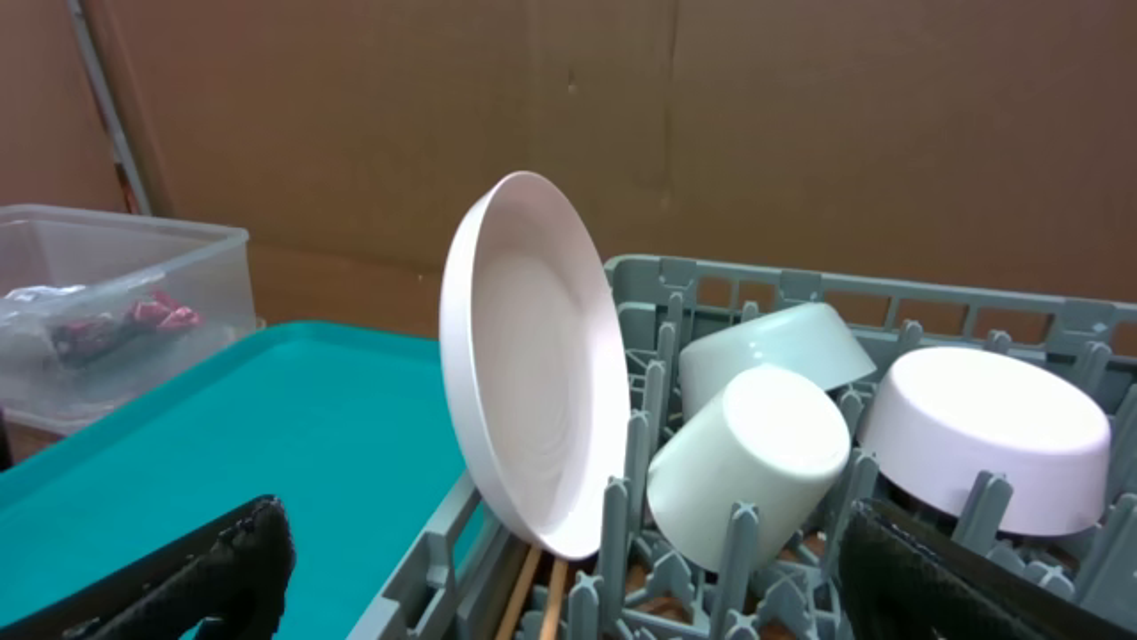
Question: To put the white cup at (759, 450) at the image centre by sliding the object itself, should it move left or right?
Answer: Left.

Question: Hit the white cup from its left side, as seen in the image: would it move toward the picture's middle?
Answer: No.

